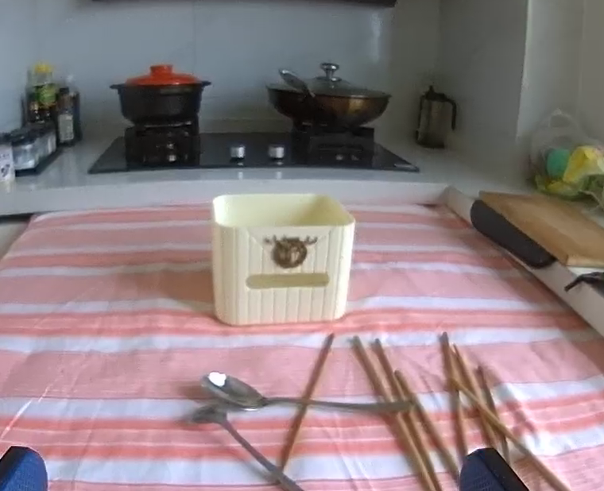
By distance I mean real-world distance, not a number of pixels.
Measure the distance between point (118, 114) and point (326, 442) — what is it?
128.6cm

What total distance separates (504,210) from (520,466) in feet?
1.883

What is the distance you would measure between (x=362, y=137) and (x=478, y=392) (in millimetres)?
863

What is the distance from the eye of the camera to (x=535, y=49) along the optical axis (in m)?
1.063

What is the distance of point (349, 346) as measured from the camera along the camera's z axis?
1.808 ft

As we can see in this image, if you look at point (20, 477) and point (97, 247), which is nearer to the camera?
point (20, 477)

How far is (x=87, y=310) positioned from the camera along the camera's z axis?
0.574 metres

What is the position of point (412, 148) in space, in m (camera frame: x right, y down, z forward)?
(0.330, -0.294, 1.428)

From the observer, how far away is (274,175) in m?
1.020

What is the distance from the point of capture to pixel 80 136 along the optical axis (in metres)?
1.357

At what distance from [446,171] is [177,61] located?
835 millimetres

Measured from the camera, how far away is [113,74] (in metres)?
1.348

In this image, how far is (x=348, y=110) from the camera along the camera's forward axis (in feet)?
3.788

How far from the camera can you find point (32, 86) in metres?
1.198

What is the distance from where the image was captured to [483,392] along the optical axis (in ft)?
1.584

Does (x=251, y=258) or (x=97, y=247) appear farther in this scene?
(x=97, y=247)

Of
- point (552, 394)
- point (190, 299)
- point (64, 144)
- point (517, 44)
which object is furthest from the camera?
point (64, 144)

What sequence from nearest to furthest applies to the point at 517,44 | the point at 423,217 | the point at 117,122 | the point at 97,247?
the point at 97,247 → the point at 423,217 → the point at 517,44 → the point at 117,122

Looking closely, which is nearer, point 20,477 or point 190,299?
point 20,477

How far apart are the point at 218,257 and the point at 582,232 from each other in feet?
2.126

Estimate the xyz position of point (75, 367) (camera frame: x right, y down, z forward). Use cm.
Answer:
(-23.9, 12.5, 46.8)

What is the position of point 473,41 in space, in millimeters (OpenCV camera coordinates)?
(506, -605, 1294)

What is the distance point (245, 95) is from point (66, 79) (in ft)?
1.813
